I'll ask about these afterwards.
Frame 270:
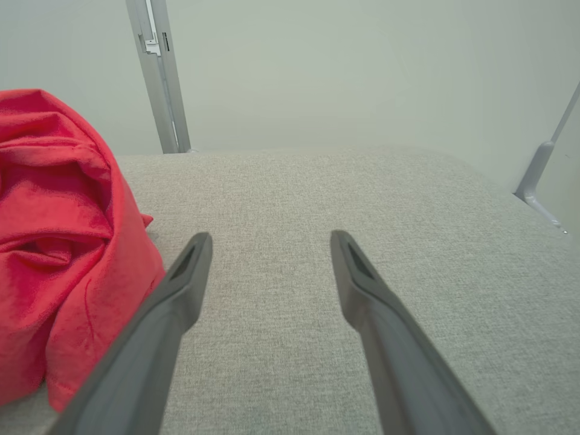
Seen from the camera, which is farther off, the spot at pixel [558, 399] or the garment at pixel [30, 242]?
spot at pixel [558, 399]
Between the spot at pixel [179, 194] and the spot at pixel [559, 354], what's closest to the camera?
spot at pixel [559, 354]
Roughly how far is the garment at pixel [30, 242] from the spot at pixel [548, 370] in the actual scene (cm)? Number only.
31.4
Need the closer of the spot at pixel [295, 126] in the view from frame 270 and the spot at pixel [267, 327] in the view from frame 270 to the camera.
spot at pixel [267, 327] in the view from frame 270
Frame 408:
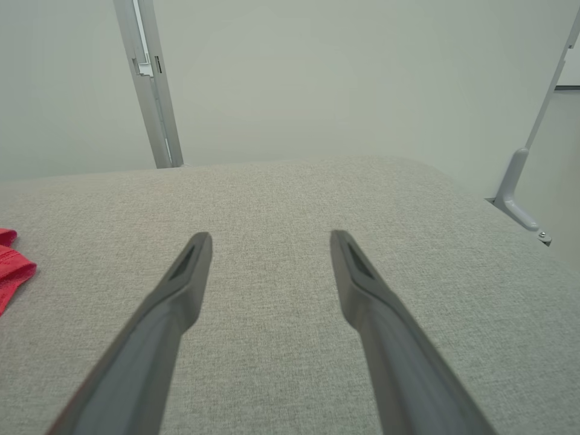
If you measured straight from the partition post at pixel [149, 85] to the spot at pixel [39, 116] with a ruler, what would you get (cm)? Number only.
28.0
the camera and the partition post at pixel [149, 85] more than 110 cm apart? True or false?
false
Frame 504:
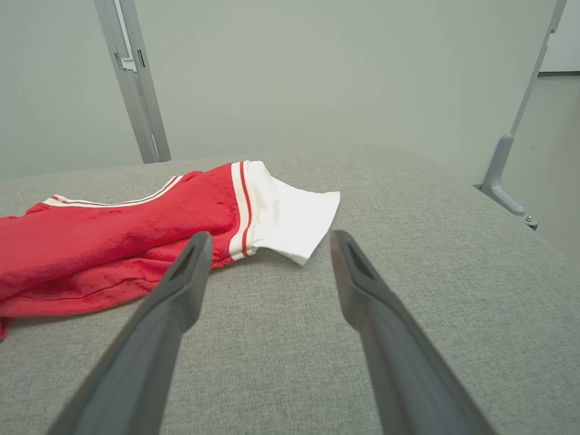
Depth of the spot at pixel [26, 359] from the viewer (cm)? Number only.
17.7
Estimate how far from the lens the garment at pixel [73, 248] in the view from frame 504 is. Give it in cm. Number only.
21.2
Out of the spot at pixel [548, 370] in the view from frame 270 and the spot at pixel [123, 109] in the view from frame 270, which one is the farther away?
spot at pixel [123, 109] in the view from frame 270
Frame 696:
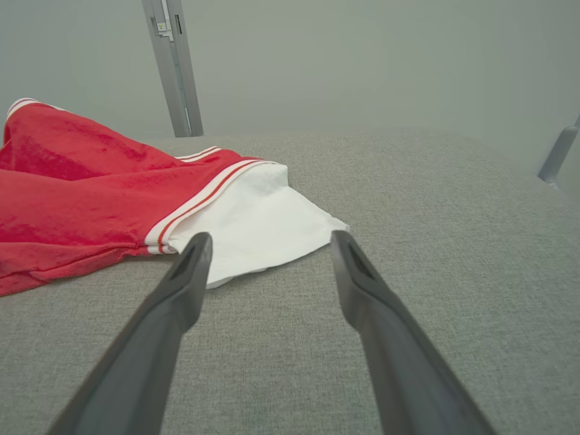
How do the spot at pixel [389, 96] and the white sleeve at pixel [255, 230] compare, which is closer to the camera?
white sleeve at pixel [255, 230]
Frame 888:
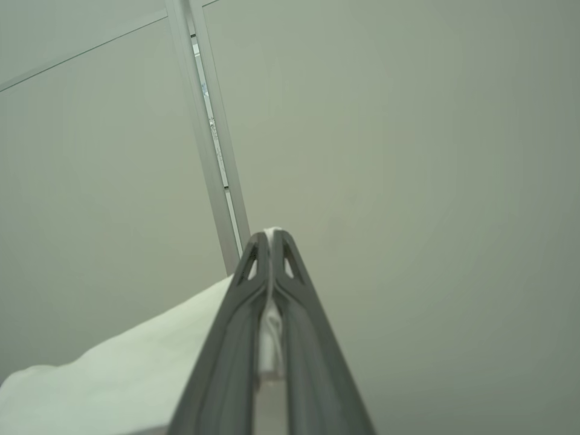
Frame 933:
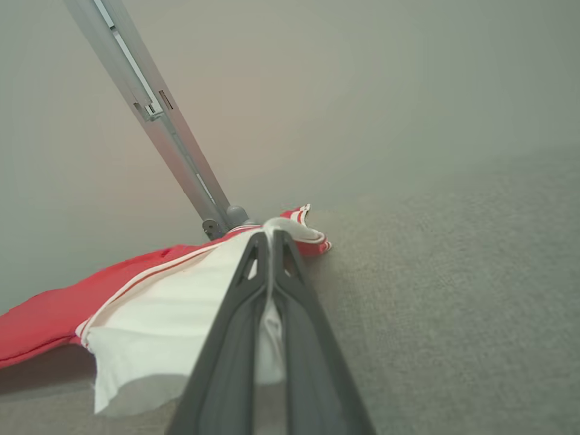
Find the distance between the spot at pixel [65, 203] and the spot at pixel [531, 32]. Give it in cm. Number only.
89.6
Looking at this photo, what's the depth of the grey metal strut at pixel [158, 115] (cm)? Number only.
50.5
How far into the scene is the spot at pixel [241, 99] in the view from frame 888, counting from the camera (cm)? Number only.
64.3
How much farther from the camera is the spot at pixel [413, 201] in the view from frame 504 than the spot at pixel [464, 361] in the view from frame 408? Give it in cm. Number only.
14.5
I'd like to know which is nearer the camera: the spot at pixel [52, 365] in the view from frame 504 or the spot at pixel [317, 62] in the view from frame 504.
spot at pixel [52, 365] in the view from frame 504
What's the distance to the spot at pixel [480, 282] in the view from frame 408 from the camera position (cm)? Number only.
26.5
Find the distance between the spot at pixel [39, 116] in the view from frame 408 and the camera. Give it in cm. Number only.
64.0
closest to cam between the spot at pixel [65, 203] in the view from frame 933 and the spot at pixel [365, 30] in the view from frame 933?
spot at pixel [365, 30] in the view from frame 933
